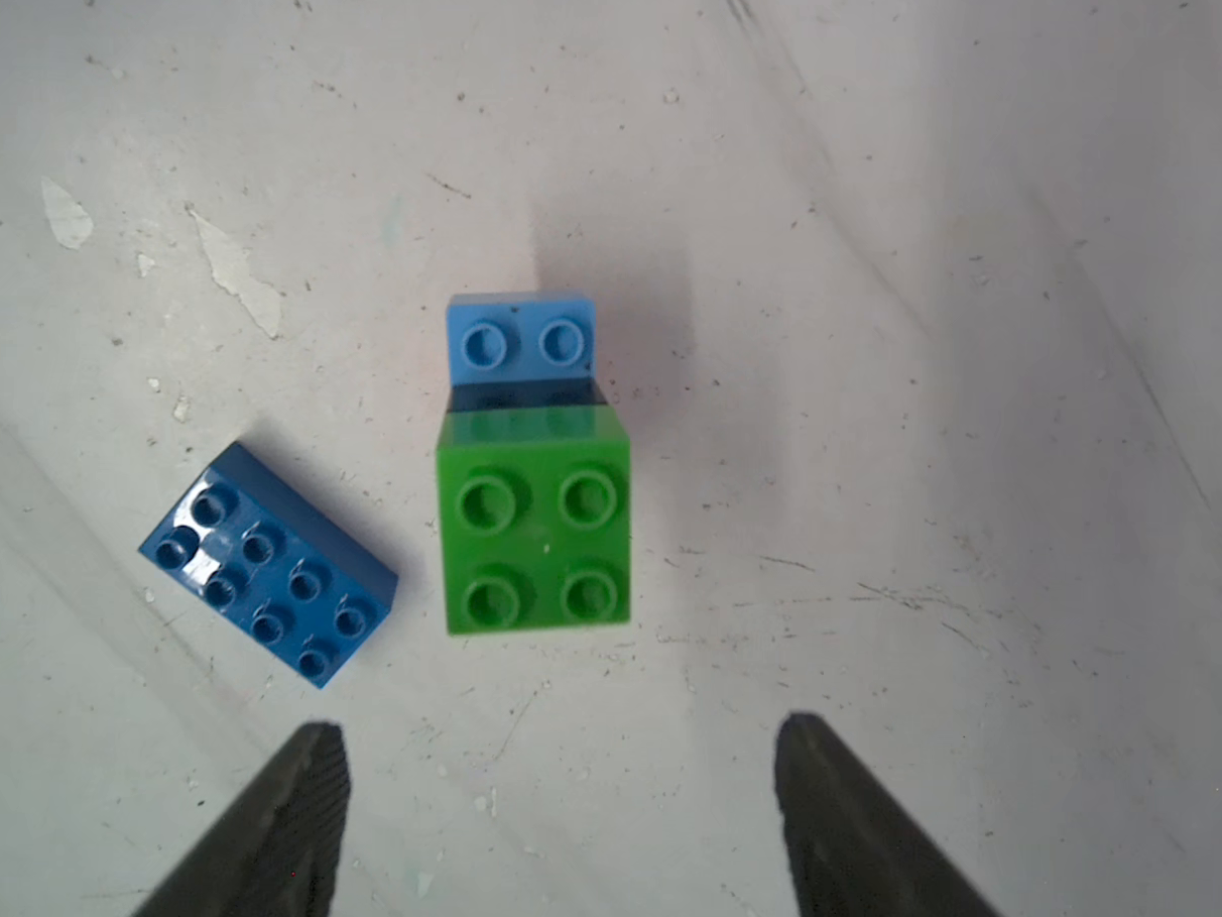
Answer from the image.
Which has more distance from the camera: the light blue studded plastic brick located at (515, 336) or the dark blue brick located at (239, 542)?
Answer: the dark blue brick
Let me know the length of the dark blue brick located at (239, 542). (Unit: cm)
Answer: roughly 6 cm
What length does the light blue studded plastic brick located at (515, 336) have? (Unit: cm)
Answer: roughly 3 cm
